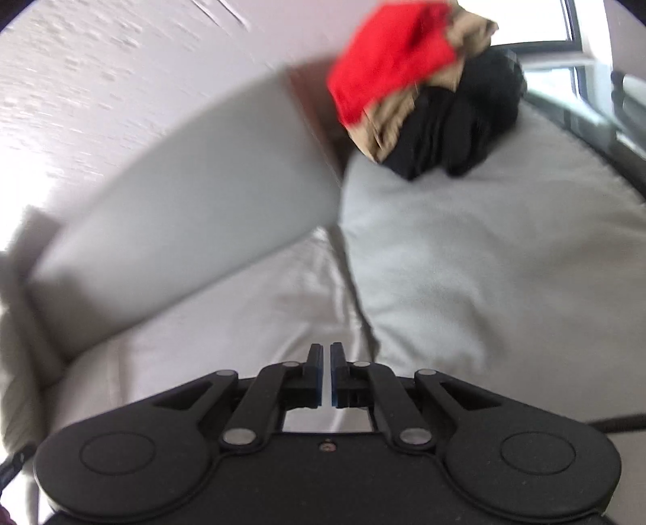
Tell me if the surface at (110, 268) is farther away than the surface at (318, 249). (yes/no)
yes
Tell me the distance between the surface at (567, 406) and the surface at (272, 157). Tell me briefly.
It comes to 0.433 meters.
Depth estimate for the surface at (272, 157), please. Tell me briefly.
It's roughly 0.400 meters from the lens.
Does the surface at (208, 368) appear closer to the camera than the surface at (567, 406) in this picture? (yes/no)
no
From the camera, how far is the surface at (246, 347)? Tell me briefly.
That's 0.308 meters.
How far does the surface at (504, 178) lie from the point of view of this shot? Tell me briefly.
0.190 meters.
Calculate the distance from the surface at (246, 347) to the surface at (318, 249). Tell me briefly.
Looks like 0.146 meters.
